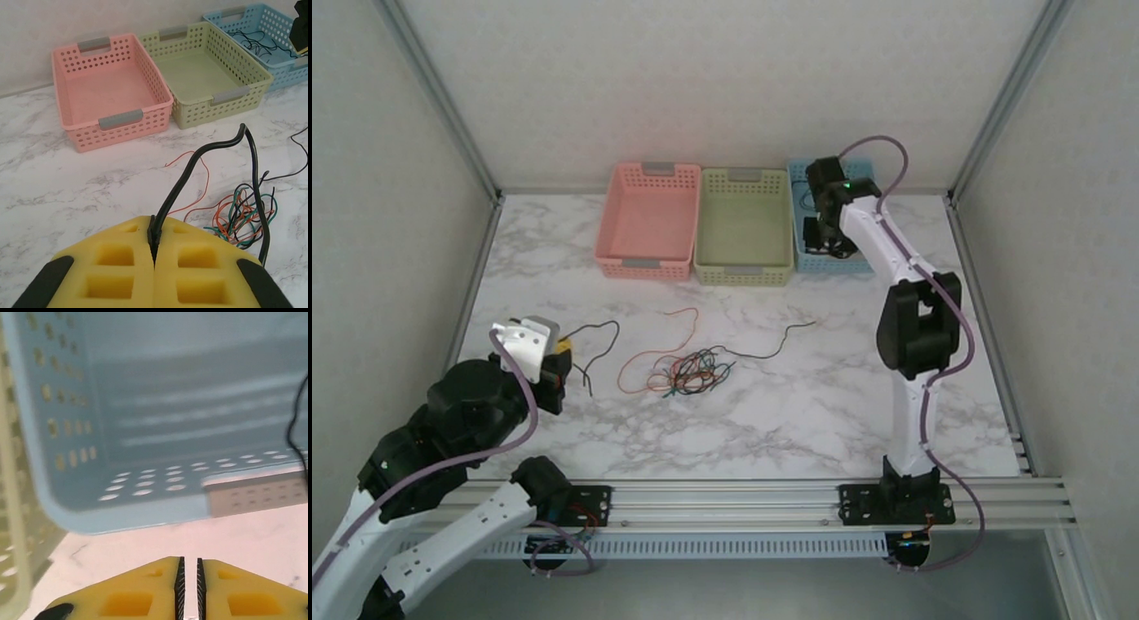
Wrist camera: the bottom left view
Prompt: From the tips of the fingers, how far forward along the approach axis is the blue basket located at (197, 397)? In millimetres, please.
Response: 126 millimetres

